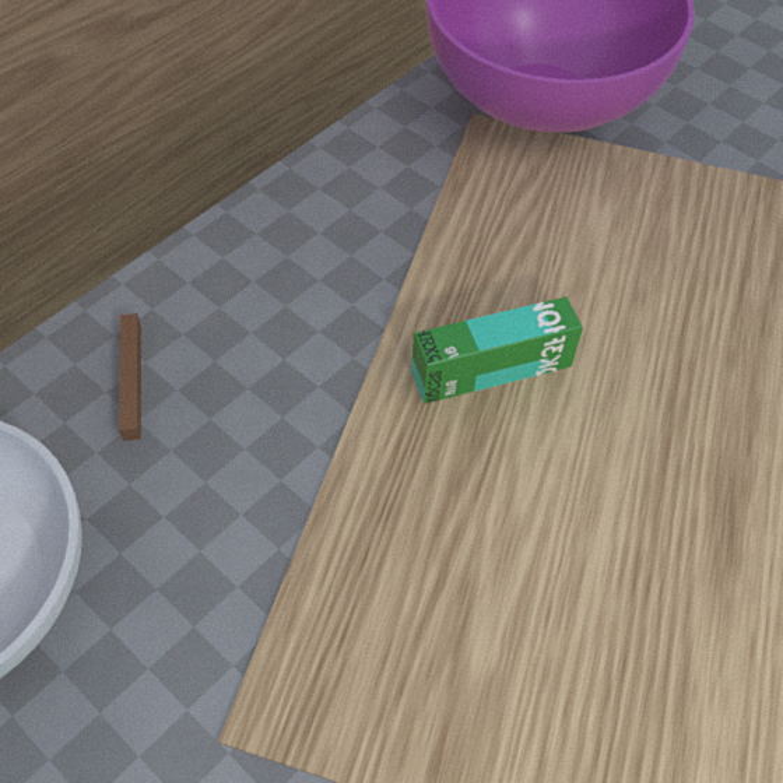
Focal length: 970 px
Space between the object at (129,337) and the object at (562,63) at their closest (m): 0.247
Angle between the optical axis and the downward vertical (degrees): 34
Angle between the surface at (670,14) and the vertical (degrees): 11
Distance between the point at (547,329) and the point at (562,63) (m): 0.275
